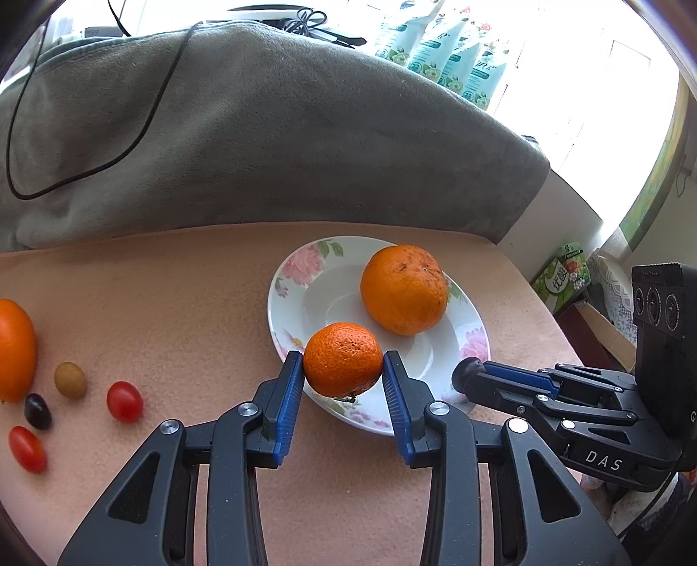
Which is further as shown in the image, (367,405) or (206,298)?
(206,298)

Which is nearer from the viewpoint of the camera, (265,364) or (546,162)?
(265,364)

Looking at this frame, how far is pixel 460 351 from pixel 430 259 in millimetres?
80

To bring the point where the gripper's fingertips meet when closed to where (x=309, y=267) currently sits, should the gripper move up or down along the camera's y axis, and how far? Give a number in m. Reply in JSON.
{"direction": "up", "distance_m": 0.052}

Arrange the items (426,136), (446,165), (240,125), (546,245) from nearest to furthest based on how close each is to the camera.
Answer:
1. (240,125)
2. (426,136)
3. (446,165)
4. (546,245)

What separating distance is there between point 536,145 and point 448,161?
212mm

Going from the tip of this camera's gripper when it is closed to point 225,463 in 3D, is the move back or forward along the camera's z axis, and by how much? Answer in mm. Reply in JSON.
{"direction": "back", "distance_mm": 77}

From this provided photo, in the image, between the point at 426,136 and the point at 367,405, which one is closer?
the point at 367,405

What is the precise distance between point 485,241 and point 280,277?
0.358 m

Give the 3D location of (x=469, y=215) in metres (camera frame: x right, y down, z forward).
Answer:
(0.183, -0.107, 0.345)

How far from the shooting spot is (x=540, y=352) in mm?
259

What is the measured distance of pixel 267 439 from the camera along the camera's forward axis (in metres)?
0.070

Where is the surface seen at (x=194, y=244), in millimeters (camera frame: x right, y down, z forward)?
(-134, -41, 211)

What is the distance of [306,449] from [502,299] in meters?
0.296

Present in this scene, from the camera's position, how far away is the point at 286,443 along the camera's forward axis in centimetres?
7.5

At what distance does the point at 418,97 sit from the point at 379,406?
25.5cm

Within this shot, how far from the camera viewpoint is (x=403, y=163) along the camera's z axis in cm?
24.5

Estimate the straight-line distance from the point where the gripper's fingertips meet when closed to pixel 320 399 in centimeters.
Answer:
2.8

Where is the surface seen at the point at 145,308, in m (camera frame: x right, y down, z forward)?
(-0.151, 0.014, 0.164)

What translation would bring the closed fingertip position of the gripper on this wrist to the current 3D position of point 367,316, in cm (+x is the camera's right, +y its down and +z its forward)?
(2.0, -1.3, 8.7)

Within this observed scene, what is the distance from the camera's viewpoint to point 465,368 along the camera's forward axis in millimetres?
149

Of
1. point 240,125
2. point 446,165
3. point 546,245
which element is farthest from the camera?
point 546,245

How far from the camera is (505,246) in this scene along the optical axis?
46.8cm

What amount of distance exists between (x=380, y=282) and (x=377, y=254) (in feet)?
0.091

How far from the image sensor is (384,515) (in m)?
0.117

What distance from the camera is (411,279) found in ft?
0.595

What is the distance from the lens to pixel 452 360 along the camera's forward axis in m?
0.198
